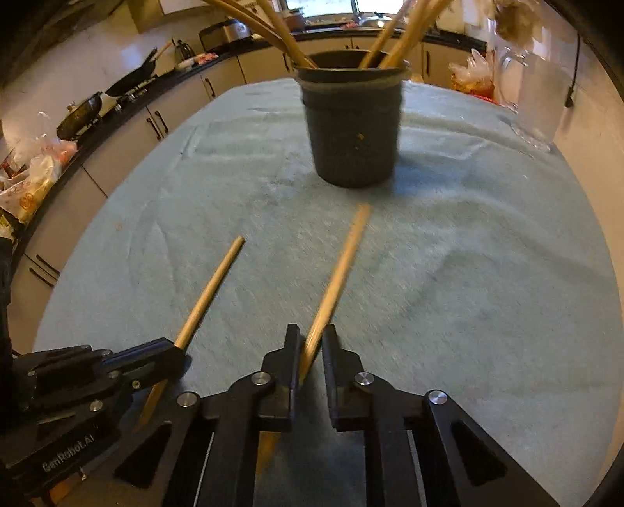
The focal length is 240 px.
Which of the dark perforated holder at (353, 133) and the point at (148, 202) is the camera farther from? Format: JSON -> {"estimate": "point at (148, 202)"}
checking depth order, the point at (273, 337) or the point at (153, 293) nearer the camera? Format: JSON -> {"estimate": "point at (273, 337)"}
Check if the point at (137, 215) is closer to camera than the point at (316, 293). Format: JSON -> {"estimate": false}
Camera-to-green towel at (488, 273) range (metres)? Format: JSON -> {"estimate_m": 0.126}
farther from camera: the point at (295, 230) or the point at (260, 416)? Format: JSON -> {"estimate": "point at (295, 230)"}
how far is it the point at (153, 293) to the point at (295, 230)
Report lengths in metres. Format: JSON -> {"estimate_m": 0.124}
